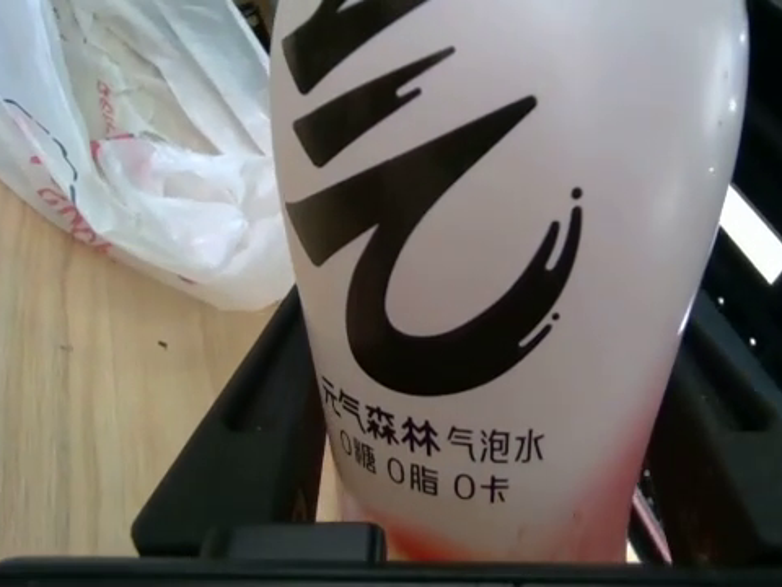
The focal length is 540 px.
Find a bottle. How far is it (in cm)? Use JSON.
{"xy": [509, 131], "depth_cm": 5.8}
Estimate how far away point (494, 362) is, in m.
0.07
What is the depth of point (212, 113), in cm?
44.9
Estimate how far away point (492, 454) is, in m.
0.08
